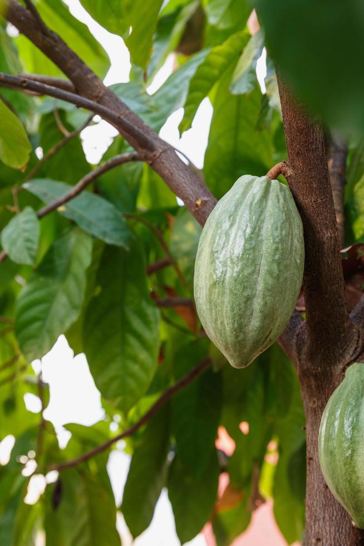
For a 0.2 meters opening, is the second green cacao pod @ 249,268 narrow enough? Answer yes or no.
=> yes
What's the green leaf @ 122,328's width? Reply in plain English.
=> Roughly 0.094 meters.
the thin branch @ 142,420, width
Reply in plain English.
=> Around 0.009 meters across.
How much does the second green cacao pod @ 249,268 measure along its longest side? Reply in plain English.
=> My estimate is 0.153 meters.
